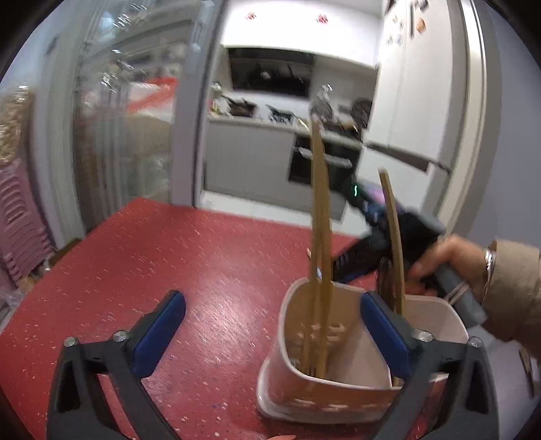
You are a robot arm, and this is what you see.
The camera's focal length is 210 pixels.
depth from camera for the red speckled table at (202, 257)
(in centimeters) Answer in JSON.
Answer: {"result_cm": 34.9}
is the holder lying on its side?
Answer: no, it's standing upright.
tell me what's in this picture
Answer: a pale holder with a couple of wooden sticks stands on a red speckled surface between two dark gripper fingers, with a person's hand holding a black device behind it and a kitchen-like area in the background.
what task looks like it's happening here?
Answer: it looks like long wooden sticks are being put into or taken out of a holder.
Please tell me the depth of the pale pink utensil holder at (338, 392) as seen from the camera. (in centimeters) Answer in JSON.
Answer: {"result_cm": 8.2}
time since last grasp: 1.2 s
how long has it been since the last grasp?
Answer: it's been 1.2 s since the last grasp.
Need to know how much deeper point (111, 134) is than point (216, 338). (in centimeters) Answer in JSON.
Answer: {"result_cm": 25.1}
